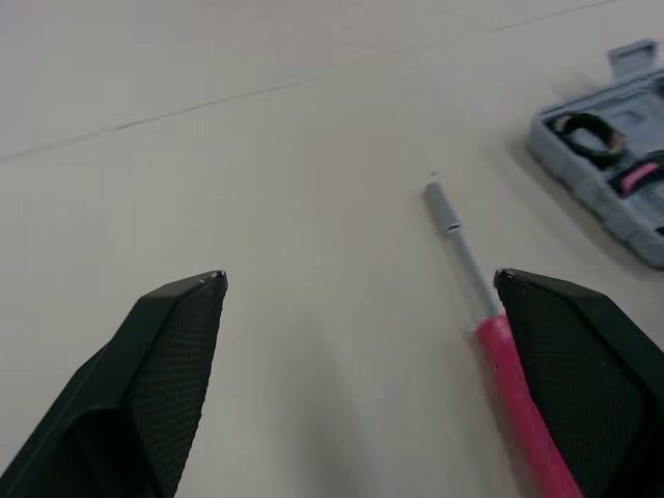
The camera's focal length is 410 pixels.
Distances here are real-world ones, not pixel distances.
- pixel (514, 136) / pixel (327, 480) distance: 23 cm
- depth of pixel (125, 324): 7 cm
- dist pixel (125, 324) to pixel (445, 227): 19 cm
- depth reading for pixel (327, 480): 16 cm
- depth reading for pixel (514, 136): 27 cm
